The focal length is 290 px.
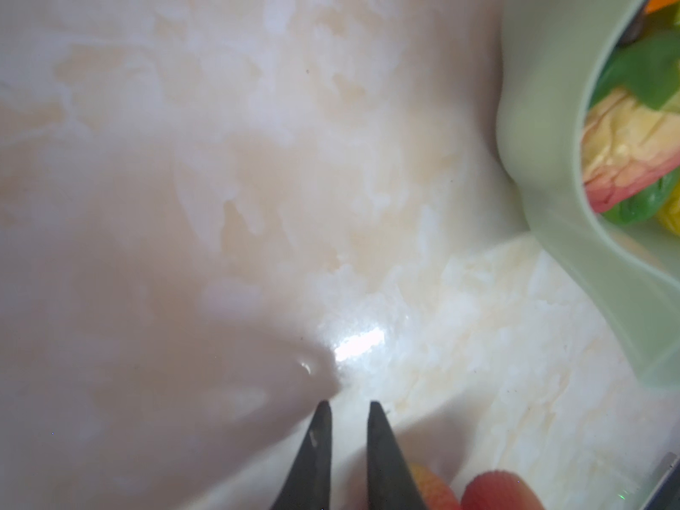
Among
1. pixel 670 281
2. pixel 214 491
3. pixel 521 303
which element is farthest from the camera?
pixel 521 303

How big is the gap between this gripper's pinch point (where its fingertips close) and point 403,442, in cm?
4.7

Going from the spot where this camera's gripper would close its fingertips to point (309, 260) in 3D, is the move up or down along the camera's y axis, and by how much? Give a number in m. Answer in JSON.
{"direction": "up", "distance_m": 0.049}

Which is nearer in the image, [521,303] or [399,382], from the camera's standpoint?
[399,382]

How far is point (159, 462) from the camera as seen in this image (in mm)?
84

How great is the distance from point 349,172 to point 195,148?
4.6 cm

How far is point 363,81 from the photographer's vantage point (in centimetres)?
9.5

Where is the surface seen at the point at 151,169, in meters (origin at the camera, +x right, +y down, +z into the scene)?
(-0.048, -0.020, 0.074)

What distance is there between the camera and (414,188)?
10.9cm

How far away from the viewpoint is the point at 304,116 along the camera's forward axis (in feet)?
0.289

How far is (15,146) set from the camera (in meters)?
0.064

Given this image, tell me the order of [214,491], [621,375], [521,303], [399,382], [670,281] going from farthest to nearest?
[621,375] → [521,303] → [399,382] → [214,491] → [670,281]

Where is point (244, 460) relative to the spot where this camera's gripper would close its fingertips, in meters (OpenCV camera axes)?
(-0.033, 0.012, 0.000)

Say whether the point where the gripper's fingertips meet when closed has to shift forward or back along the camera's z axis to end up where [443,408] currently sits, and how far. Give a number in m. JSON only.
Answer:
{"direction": "forward", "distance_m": 0.038}

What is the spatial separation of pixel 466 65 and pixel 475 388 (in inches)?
5.41

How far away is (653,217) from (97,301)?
0.252 m

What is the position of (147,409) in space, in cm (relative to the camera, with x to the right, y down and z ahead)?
(-5.3, 4.0, 8.1)

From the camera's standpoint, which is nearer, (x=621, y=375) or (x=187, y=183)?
(x=187, y=183)

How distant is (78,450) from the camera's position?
7.5 cm

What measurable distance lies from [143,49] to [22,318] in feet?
0.213

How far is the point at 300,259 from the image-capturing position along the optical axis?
0.094 meters

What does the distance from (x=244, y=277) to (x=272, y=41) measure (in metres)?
0.064

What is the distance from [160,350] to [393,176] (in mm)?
89

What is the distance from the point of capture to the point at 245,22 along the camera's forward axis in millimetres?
78

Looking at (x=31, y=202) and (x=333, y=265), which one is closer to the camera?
(x=31, y=202)

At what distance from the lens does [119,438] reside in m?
0.079

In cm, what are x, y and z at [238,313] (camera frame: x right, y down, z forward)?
(-3.1, 1.7, 8.8)
